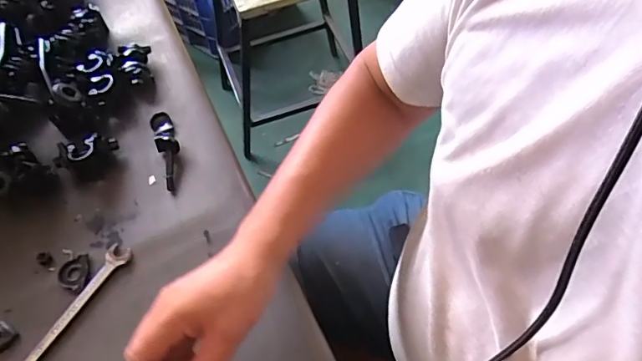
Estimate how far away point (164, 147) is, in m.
0.56
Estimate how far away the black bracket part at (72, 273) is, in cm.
49.6
